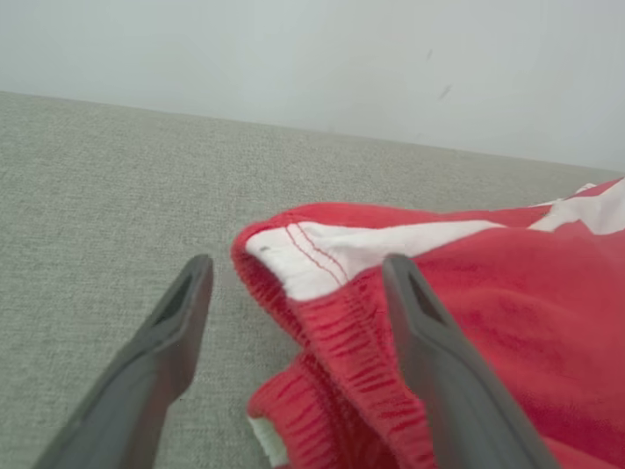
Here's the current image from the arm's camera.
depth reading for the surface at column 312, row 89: 50.0 centimeters
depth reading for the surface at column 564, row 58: 51.5 centimeters
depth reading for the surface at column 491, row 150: 57.6 centimeters
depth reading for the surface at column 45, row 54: 43.8 centimeters
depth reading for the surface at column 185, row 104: 48.9 centimeters
